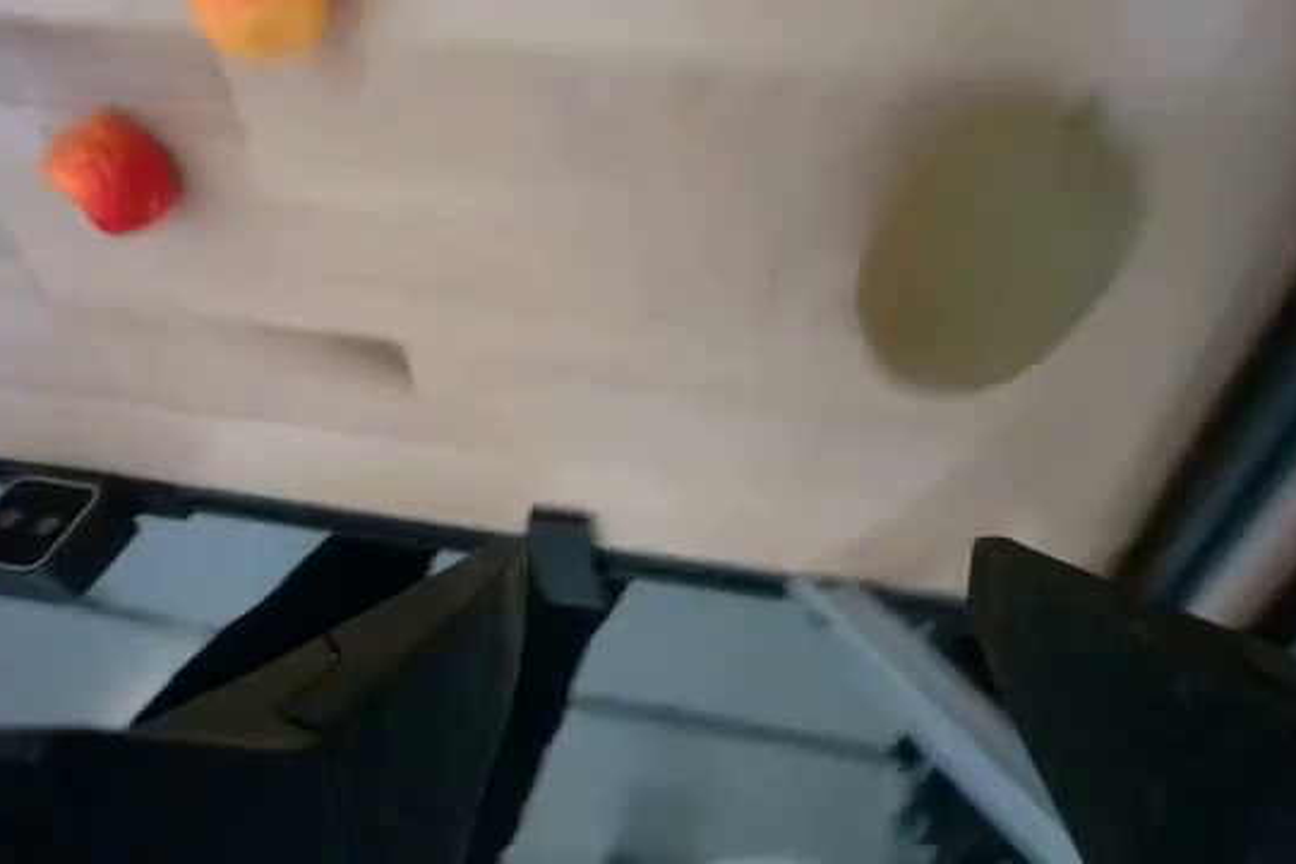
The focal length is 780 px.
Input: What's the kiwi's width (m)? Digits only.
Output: 0.088
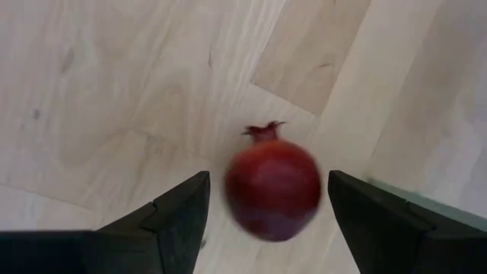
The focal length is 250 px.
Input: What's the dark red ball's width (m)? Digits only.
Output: 0.045
